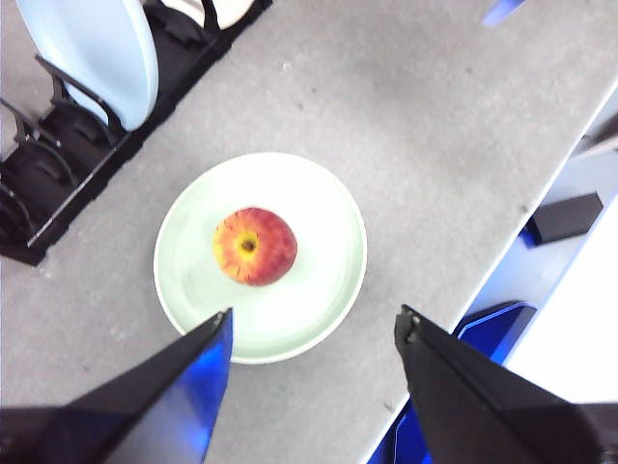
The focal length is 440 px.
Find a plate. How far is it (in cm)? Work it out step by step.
Location: (319, 290)
Endpoints: (172, 206), (352, 305)
Apparent span = √((352 − 172)² + (305 − 206)²) = 205 px
Physical span ≈ 20.2 cm
Depth = focal length × physical span ÷ apparent span = 440 × 20.2 ÷ 205 = 43.4 cm
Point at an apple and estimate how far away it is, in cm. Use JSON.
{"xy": [256, 246], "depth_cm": 37.7}
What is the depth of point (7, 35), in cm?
57.8
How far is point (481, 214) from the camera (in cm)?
42.0
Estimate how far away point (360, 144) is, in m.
0.460
